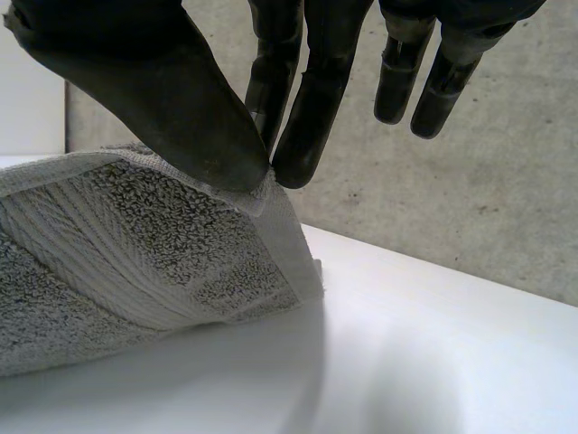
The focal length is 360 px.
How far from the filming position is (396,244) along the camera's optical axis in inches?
24.13

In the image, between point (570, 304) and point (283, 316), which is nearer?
point (283, 316)

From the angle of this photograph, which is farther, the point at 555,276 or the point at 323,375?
the point at 555,276

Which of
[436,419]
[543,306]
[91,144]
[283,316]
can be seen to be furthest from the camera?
[91,144]

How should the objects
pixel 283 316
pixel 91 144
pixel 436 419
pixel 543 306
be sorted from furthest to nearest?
pixel 91 144
pixel 543 306
pixel 283 316
pixel 436 419

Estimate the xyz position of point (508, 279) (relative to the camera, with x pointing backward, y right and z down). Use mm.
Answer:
(-548, 345, 102)

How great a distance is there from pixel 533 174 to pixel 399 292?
267mm

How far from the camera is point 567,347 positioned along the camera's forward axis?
39.6cm

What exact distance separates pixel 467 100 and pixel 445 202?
0.517ft

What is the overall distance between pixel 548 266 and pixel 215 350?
1.645 ft

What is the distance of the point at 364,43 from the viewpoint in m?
0.577

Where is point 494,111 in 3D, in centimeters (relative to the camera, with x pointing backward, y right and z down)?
(-51.7, 30.6, -15.0)

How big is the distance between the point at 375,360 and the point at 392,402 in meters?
0.048

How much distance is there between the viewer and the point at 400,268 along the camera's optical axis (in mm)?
543

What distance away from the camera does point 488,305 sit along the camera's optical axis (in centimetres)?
46.9

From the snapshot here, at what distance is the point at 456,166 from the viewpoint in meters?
0.552

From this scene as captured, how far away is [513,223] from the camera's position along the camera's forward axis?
1.743 feet

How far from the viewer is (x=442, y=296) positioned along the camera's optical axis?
1.557 ft

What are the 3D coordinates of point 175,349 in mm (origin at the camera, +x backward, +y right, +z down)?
(-294, -91, 112)

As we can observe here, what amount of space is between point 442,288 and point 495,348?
13.1 centimetres

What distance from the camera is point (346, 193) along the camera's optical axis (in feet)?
2.088

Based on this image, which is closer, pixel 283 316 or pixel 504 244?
pixel 283 316

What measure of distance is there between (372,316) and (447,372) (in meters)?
0.095
